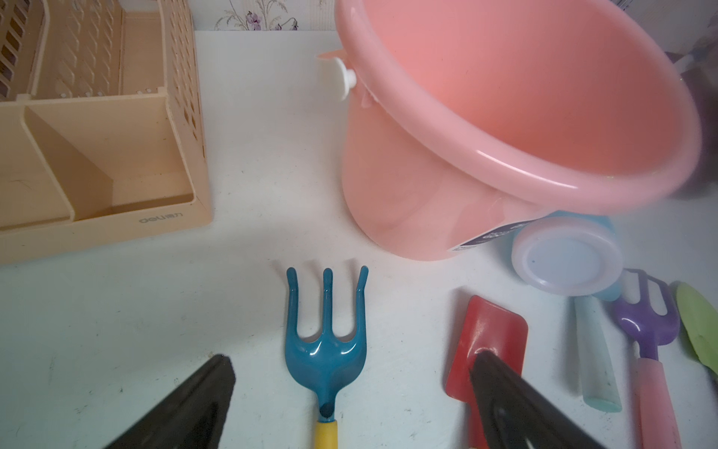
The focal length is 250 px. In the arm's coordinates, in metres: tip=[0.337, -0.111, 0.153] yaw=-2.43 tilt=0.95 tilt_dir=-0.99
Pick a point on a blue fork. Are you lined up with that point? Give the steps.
Blue fork: at (325, 346)
Where the gripper would land if lowered straight down: (325, 360)
Error right in the image ≈ 0.000 m
Error up in the image ≈ 0.009 m
Image right, in the arm's axes = (cos(yaw), sin(yaw)) = (cos(-2.43), sin(-2.43)) = (-0.757, -0.653)
Image up, in the arm's axes = (-sin(yaw), cos(yaw)) = (0.653, -0.757)
Move = error right × image right + error up × image up = 0.000 × (-0.757, -0.653) + 0.009 × (0.653, -0.757) = (0.006, -0.007) m
New position = tip + move = (0.337, -0.111) + (0.006, -0.007) = (0.343, -0.118) m
Distance to move = √(0.006² + (-0.007)²) = 0.009 m
Lined up (within 0.02 m)? 0.009 < 0.02, so yes
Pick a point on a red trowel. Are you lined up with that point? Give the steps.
Red trowel: at (487, 334)
Where the gripper would land if lowered straight down: (325, 360)
Error right in the image ≈ 0.157 m
Error up in the image ≈ 0.020 m
Image right, in the arm's axes = (cos(yaw), sin(yaw)) = (cos(-2.43), sin(-2.43)) = (-0.757, -0.653)
Image up, in the arm's axes = (-sin(yaw), cos(yaw)) = (0.653, -0.757)
Move = error right × image right + error up × image up = 0.157 × (-0.757, -0.653) + 0.020 × (0.653, -0.757) = (-0.106, -0.118) m
New position = tip + move = (0.337, -0.111) + (-0.106, -0.118) = (0.231, -0.229) m
Distance to move = √((-0.106)² + (-0.118)²) = 0.159 m
Lined up (within 0.02 m)? 0.159 ≥ 0.02, so no
